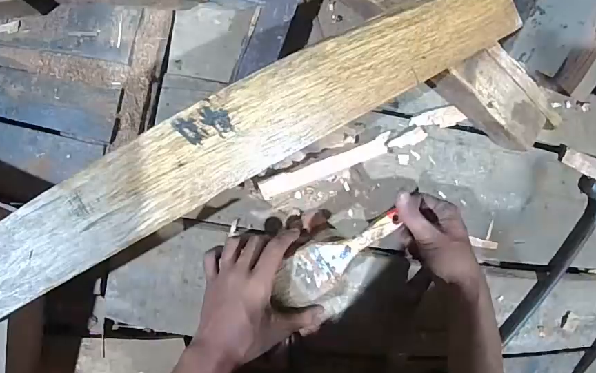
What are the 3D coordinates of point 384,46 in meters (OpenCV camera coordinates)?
(0.086, -0.139, 0.402)

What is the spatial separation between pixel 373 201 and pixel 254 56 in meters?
0.24

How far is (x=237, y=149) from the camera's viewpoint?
0.39 metres

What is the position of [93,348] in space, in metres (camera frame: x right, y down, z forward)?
(-0.286, 0.233, 0.520)

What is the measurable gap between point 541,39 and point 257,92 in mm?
367

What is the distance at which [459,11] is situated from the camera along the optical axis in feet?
1.36

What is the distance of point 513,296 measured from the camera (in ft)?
1.90

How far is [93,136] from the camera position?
0.51 m

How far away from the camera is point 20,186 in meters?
0.51

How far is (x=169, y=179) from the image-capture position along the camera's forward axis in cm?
37.5

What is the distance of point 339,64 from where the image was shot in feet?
1.29

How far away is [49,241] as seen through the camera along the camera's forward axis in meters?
0.35

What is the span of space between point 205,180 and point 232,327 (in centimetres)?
15.5

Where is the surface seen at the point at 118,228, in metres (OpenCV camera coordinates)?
(-0.167, 0.041, 0.371)

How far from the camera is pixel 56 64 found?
1.666ft

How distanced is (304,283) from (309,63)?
241 millimetres
